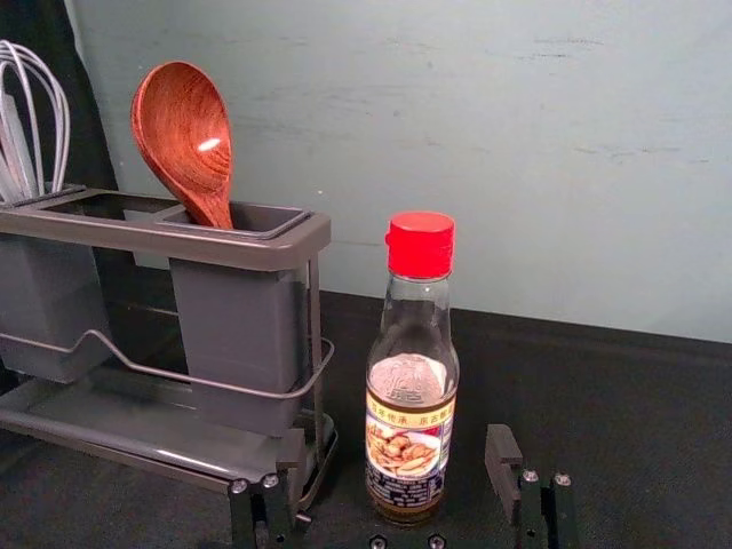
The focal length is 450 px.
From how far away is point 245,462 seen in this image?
0.284 m

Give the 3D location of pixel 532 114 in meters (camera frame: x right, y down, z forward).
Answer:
(0.250, -0.241, 0.671)

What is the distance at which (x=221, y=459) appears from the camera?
0.287 metres

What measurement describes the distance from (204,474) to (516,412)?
22.7cm

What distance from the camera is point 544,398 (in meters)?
0.358

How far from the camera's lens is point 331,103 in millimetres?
735

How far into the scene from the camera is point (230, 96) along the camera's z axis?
0.772 meters

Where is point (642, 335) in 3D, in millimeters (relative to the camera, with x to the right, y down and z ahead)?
(276, 60, 446)

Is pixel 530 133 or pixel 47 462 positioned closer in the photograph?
pixel 47 462

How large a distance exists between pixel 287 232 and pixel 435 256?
0.068 meters

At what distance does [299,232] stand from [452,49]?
0.575 meters

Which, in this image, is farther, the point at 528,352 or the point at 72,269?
the point at 528,352

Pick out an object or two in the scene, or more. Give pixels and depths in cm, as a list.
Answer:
- bottle (412,378): 21.6 cm

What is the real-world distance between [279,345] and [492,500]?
0.167 meters

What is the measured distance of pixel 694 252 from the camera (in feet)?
2.275

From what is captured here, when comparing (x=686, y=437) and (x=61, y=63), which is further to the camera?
(x=61, y=63)

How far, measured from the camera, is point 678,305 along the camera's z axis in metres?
0.733

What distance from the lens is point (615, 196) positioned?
68.8 cm
